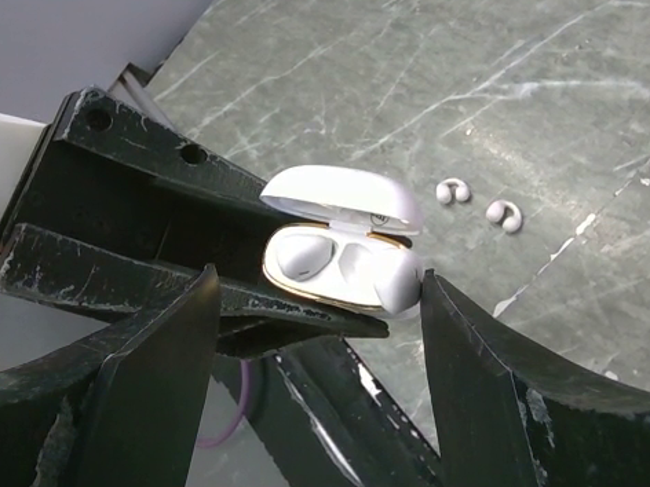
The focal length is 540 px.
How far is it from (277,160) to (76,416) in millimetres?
498

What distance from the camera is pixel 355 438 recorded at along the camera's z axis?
1.483 feet

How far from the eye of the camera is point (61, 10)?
604mm

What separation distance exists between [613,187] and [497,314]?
0.129 m

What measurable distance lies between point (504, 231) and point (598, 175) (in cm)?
8.1

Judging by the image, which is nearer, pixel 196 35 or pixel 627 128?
pixel 627 128

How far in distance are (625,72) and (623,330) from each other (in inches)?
7.84

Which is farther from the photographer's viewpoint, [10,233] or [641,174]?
[641,174]

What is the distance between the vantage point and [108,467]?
0.081 meters

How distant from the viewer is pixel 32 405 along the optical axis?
6.3cm

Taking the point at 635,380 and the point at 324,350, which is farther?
the point at 324,350

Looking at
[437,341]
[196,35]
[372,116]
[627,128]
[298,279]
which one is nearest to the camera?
[437,341]

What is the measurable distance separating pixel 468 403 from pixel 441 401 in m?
0.026

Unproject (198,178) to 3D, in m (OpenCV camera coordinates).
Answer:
(-0.044, -0.023, 0.188)

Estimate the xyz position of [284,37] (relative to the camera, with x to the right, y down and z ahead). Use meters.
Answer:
(-0.045, -0.227, 0.588)

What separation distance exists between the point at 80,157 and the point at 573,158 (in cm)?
36.2

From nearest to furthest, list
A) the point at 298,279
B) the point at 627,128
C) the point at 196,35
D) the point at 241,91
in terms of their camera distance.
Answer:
the point at 298,279
the point at 627,128
the point at 241,91
the point at 196,35

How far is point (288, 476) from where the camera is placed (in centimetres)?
47.3

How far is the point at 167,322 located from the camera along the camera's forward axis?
10.6 centimetres

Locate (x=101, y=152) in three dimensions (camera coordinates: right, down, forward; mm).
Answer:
(-74, -31, 179)

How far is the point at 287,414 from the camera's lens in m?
0.486

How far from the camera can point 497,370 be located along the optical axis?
0.268 ft

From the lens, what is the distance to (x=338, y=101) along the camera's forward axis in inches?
21.04
